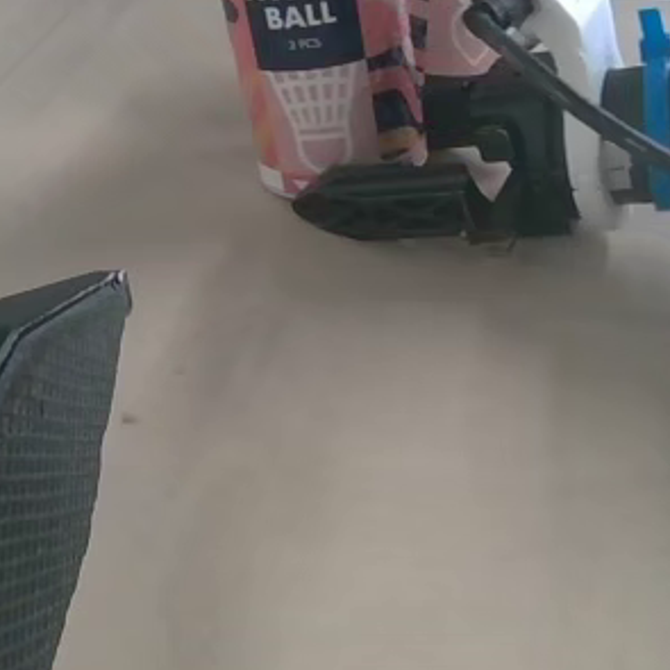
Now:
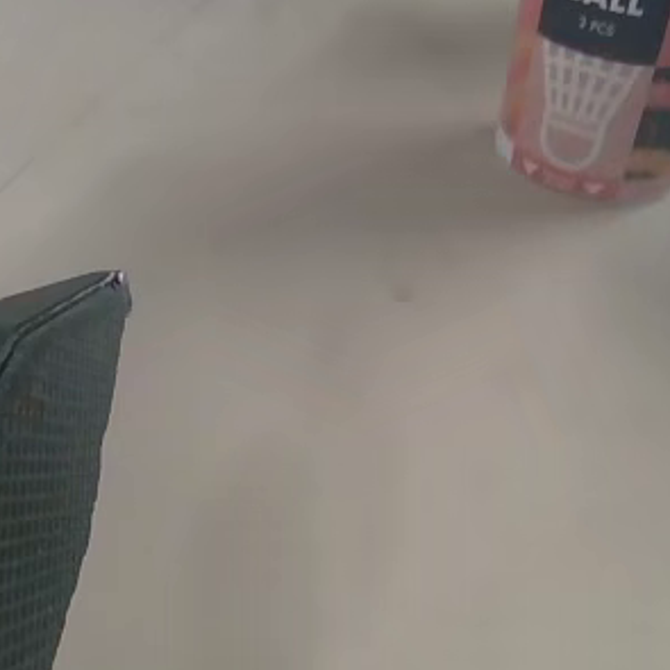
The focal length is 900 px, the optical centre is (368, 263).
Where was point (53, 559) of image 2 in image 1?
on the gripper
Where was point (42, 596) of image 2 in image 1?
on the gripper
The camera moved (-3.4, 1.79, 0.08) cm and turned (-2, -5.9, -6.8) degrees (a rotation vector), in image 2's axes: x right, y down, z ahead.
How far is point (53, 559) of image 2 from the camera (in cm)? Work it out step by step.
In image 1: it moves with the camera, so can't triangulate
Estimated depth: about 7.5 cm
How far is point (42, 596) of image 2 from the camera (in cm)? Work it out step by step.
In image 1: it moves with the camera, so can't triangulate
Estimated depth: about 7.3 cm
